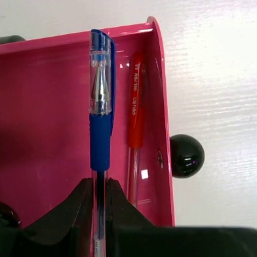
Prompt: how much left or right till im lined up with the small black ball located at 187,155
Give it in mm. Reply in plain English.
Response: Compared with the fingertips, the small black ball located at 187,155 sits off to the side by 58mm to the right.

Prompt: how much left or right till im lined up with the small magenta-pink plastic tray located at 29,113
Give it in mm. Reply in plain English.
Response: Compared with the fingertips, the small magenta-pink plastic tray located at 29,113 sits off to the side by 48mm to the left.

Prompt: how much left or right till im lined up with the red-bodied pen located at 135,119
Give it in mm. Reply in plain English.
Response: Compared with the fingertips, the red-bodied pen located at 135,119 sits off to the side by 24mm to the right.

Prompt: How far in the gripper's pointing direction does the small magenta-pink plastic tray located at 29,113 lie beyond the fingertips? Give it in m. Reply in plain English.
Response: Moving straight along its axis, the tool tip reaches the level of the small magenta-pink plastic tray located at 29,113 after 0.053m.

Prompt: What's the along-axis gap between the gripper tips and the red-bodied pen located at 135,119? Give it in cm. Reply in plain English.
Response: Measured along the approach axis, the fingertips are short of the red-bodied pen located at 135,119 by 4.7cm.

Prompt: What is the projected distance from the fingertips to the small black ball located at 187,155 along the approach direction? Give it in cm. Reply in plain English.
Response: Only counting the approach direction, the small black ball located at 187,155 is forward of the fingertip plane by 2.5cm.

